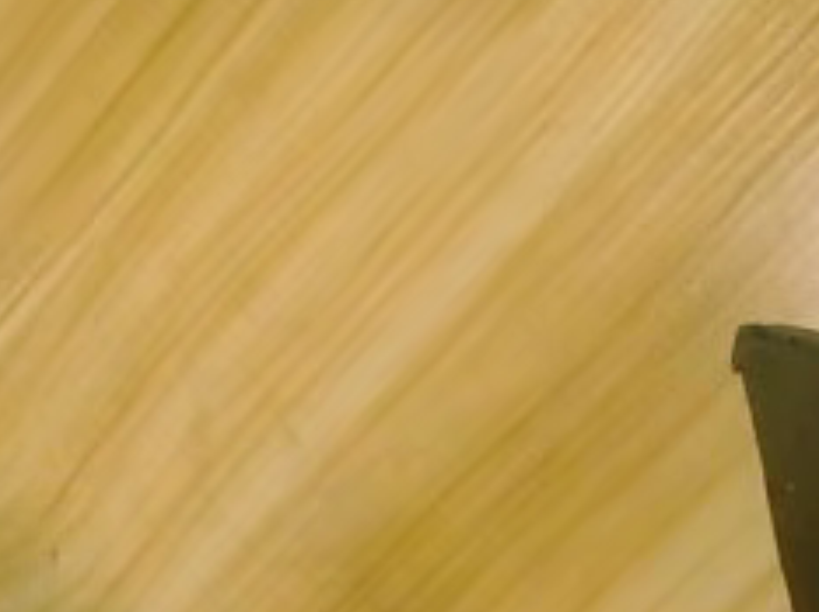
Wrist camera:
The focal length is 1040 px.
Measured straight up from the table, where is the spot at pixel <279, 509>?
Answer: 0 millimeters
